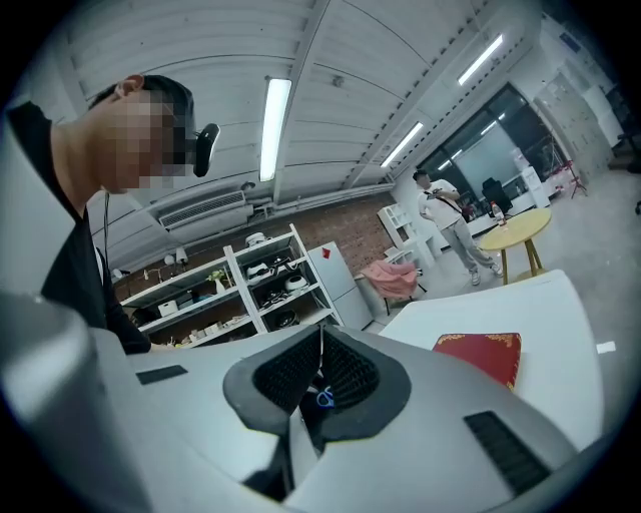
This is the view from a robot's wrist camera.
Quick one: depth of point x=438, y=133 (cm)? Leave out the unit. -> 286.0
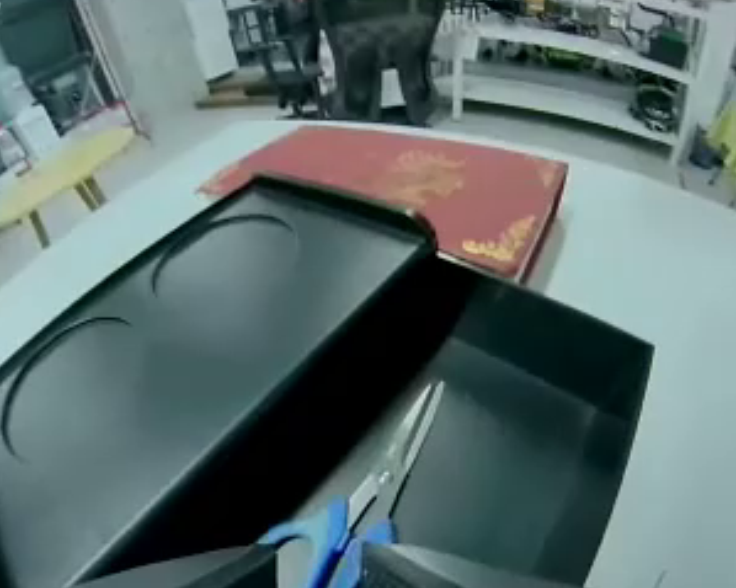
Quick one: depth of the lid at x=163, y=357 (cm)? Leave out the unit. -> 15.0
